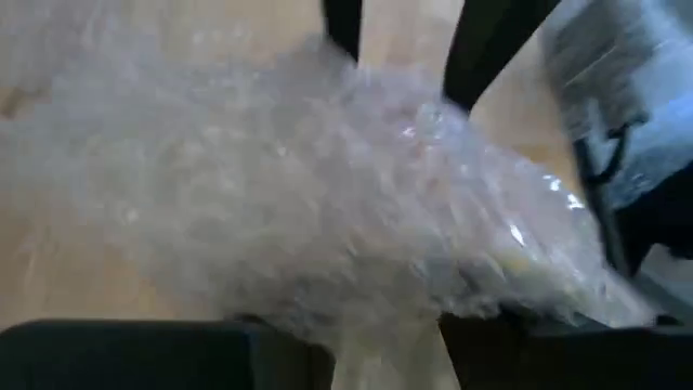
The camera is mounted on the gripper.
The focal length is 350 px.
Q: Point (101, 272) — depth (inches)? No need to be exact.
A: 6 inches
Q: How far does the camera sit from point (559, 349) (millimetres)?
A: 48 millimetres
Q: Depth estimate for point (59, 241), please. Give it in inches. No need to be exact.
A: 7 inches
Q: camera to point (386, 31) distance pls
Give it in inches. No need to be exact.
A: 10 inches
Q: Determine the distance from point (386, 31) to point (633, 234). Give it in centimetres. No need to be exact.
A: 22 centimetres
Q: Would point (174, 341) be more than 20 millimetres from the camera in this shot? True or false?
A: True
